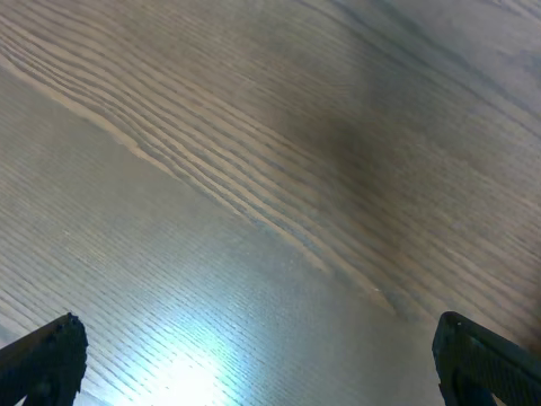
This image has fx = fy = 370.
| the surface at (11,104) depth estimate | 322 mm |
| lens-to-surface at (10,33) distance | 331 mm |
| distance between the surface at (152,151) and the surface at (11,104) | 142 mm |
| the surface at (160,300) distance from the surface at (10,33) | 288 mm |
| lens-to-surface at (148,297) distance | 303 mm |
| the surface at (148,297) / the surface at (147,288) distance | 8 mm |
| depth at the surface at (152,151) | 318 mm |
| the surface at (160,300) distance to camera | 302 mm |
